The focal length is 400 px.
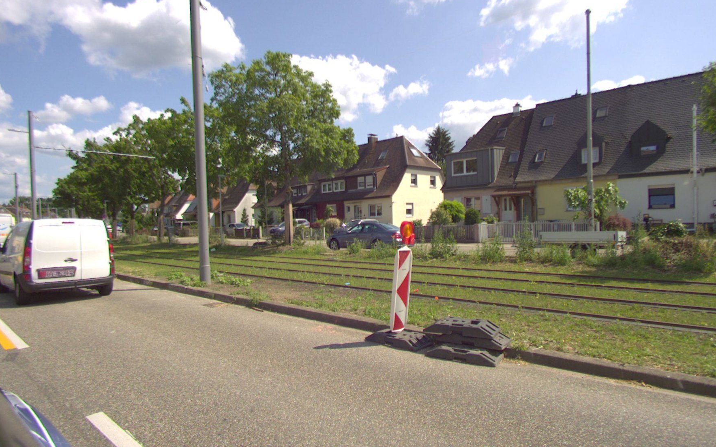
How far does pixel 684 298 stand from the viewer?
7802 mm

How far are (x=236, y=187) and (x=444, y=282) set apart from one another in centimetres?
2448

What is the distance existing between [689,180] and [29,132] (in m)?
42.6

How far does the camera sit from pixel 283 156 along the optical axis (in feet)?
77.4

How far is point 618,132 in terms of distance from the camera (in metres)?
25.7

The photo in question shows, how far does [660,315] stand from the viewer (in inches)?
257

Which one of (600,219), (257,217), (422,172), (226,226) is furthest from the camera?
(226,226)

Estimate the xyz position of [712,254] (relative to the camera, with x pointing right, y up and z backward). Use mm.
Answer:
(9472, -797, -10728)

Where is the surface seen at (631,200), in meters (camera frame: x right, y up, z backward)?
(15.89, 1.29, -23.41)

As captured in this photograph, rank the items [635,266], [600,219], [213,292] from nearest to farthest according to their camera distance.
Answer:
[213,292], [635,266], [600,219]

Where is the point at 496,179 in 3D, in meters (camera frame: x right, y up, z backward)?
(9.99, 3.07, -29.15)

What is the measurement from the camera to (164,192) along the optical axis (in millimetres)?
38383

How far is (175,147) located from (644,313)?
29847 millimetres

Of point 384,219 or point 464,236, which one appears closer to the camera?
point 464,236

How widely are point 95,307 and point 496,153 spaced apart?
2688cm

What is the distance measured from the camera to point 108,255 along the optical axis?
8.49m

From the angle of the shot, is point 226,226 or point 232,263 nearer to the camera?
point 232,263

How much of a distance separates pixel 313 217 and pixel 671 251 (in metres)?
35.0

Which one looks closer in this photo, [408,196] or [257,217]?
[408,196]

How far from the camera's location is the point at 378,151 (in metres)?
41.8

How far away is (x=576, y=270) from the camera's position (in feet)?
38.7

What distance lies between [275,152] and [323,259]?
10228 millimetres

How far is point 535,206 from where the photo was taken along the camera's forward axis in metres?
27.0
